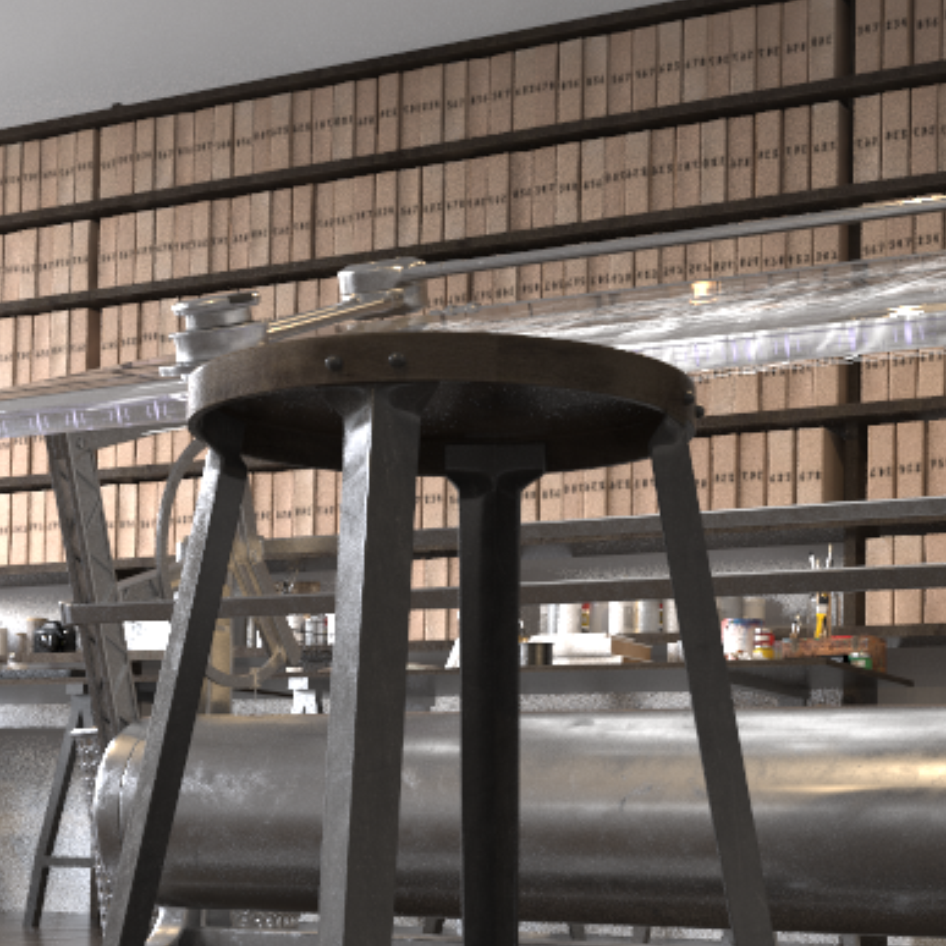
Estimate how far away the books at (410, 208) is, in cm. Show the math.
Edge pixels: (409, 168), (408, 247)
True size ≈ 22.2 cm
Size in the image = √((409 - 408)² + (247 - 168)²) = 79 px
Focal length ≈ 2160 px
Depth = focal length × true size / size in the image = 2160 × 22.2 / 79 = 607.0 cm
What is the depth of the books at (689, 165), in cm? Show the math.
Edge pixels: (688, 123), (687, 207)
True size ≈ 22.0 cm
Size in the image = √((688 - 687)² + (207 - 123)²) = 84 px
Depth = focal length × true size / size in the image = 2160 × 22.0 / 84 = 565.7 cm
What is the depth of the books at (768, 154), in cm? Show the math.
Edge pixels: (769, 110), (768, 196)
True size ≈ 22.1 cm
Size in the image = √((769 - 768)² + (196 - 110)²) = 86 px
Depth = focal length × true size / size in the image = 2160 × 22.1 / 86 = 555.1 cm
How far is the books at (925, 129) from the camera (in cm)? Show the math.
Edge pixels: (926, 86), (923, 174)
True size ≈ 21.9 cm
Size in the image = √((926 - 923)² + (174 - 86)²) = 88 px
Depth = focal length × true size / size in the image = 2160 × 21.9 / 88 = 537.5 cm
